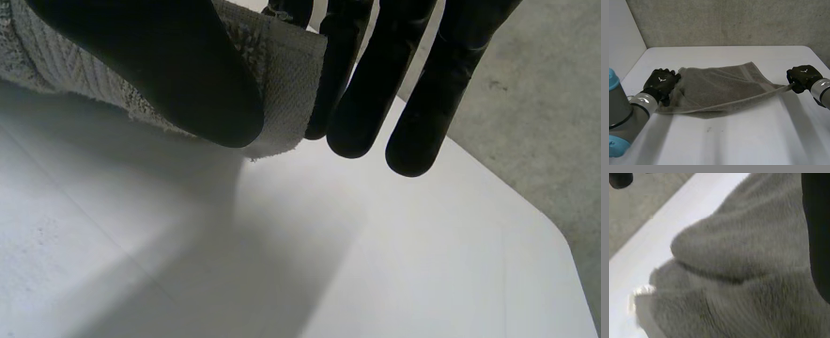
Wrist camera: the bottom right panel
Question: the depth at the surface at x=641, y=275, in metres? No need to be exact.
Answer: ~0.49 metres

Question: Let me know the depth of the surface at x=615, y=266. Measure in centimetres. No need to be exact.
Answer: ~61 centimetres

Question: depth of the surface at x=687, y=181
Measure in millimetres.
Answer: ~719 millimetres

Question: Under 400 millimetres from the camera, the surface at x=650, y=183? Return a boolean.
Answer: False

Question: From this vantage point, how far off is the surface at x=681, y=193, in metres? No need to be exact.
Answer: ~0.68 metres

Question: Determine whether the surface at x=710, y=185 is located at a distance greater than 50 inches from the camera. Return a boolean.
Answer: False

